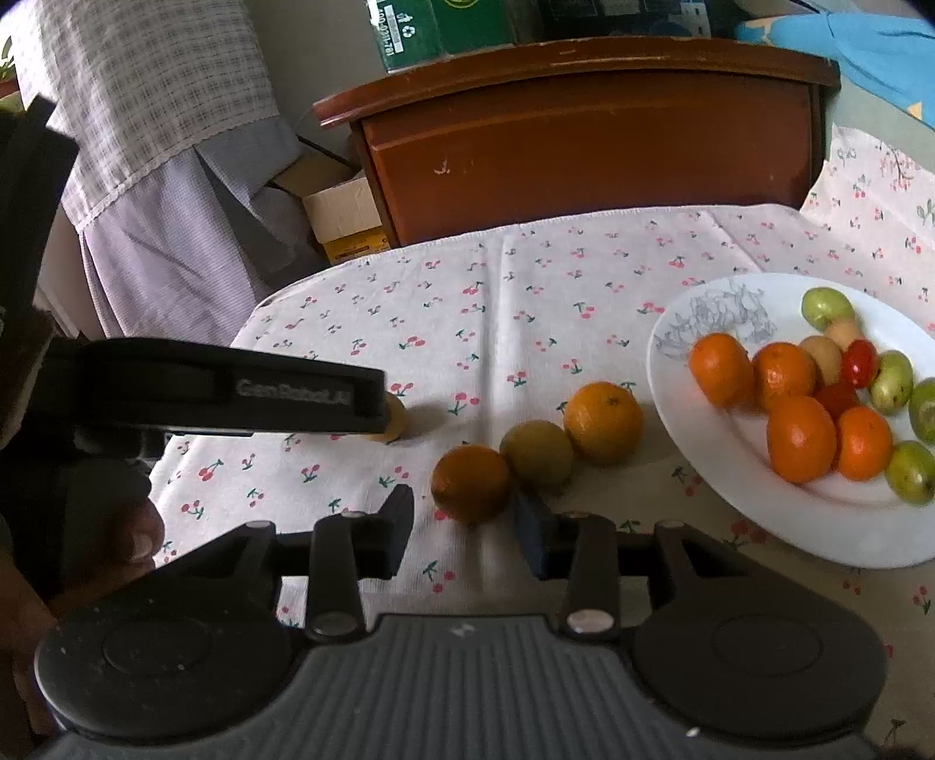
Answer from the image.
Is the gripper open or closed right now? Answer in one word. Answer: Open
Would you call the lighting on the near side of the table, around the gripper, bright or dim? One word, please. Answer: Dim
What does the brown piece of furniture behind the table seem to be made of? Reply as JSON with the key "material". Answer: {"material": "wood"}
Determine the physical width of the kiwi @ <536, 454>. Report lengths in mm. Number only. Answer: 26
